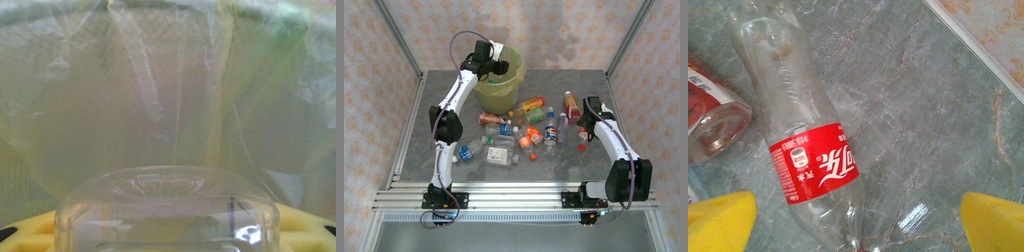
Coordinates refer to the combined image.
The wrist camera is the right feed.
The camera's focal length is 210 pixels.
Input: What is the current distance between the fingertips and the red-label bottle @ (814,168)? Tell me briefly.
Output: About 0.057m.
